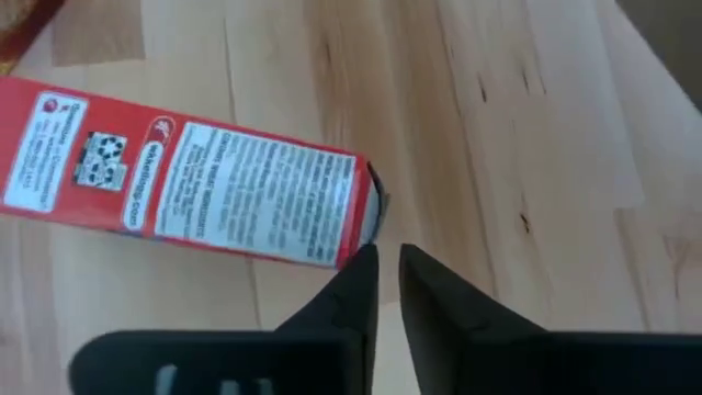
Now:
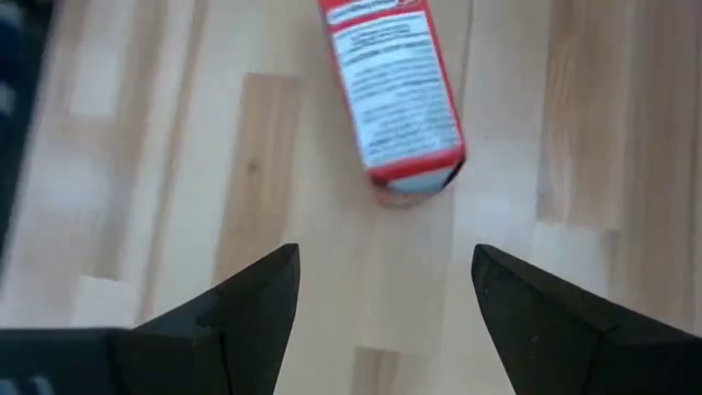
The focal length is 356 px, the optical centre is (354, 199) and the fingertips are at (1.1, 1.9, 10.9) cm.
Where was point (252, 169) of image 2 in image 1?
[0, 344]
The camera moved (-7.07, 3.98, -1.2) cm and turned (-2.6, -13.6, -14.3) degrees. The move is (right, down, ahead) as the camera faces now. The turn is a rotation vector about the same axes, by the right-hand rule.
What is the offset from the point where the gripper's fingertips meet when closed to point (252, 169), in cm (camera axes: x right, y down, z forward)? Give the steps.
Match in image 1: (0, 344)
Lens distortion: small
Without the rotation = (0, 344) rotated by (2.6, 13.6, 14.3) degrees = (123, 237)
Disparity in x = 123 - 252 = -129 px
Pixels from centre = 123 - 354 = -231 px
Depth = (focal length * move right - pixels from centre * move ahead) / disparity = (356 * (-7.07) - (-231) * (-1.2)) / (-129) = (-2516.92 - 277.2) / (-129) = -2794.12 / (-129) = 21.7 cm
Right of the camera = (x - centre x) * depth / focal length = (252 - 354) * 21.7 / 356 = -6.2 cm
Down from the camera = (y - centre y) * depth / focal length = (169 - 199) * 21.7 / 356 = -1.8 cm
Offset = (right, down, depth) - fingertips = (-6.2, -1.8, 21.7) - (1.1, 1.9, 10.9) = (-7.3, -3.7, 10.8) cm
Between the fingers? no
